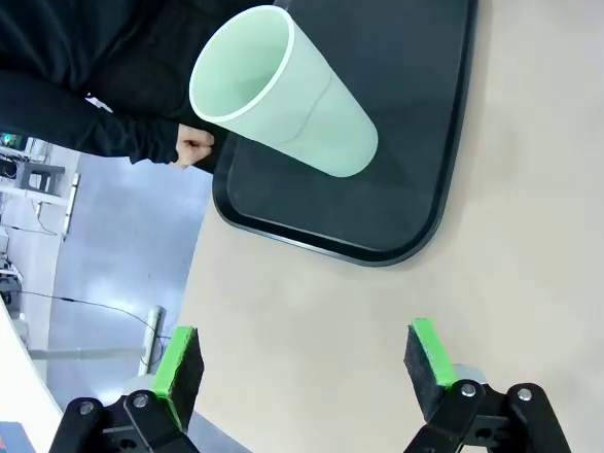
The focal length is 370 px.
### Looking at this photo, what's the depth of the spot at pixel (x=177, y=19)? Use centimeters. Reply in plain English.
Relative to the camera, the spot at pixel (x=177, y=19) sits at a depth of 44.9 cm.

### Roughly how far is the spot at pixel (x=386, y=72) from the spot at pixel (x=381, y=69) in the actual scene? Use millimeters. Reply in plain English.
Straight-line distance, the spot at pixel (x=386, y=72) to the spot at pixel (x=381, y=69): 7 mm.

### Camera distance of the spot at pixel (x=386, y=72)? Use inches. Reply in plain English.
The depth of the spot at pixel (x=386, y=72) is 13.3 in.

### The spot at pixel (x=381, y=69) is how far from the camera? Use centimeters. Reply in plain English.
From the lens, the spot at pixel (x=381, y=69) is about 34.0 cm away.

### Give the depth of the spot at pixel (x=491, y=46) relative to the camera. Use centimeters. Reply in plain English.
In this image, the depth of the spot at pixel (x=491, y=46) is roughly 28.4 cm.

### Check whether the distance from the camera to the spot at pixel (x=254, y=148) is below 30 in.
yes

